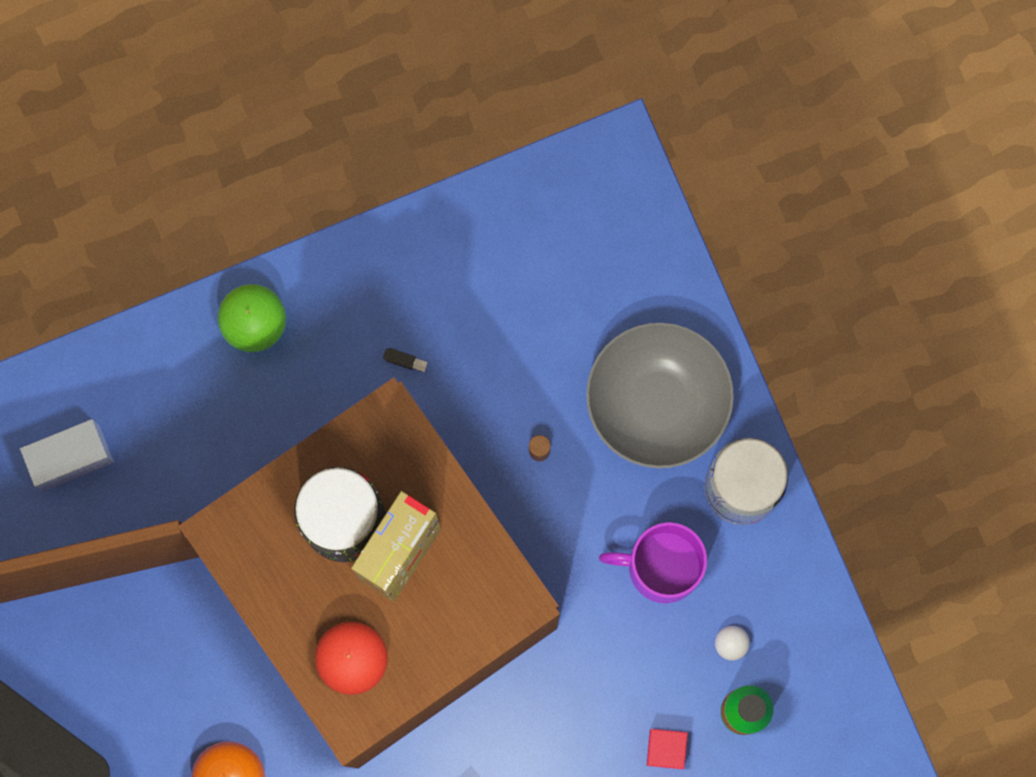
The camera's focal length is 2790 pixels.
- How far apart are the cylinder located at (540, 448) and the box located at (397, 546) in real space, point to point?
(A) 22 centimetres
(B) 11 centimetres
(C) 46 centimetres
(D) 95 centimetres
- C
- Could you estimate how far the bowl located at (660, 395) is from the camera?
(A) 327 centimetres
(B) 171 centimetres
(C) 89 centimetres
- A
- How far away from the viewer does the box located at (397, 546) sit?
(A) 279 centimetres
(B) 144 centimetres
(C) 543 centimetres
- A
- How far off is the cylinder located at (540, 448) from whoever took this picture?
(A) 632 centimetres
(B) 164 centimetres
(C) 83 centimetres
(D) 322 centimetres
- D
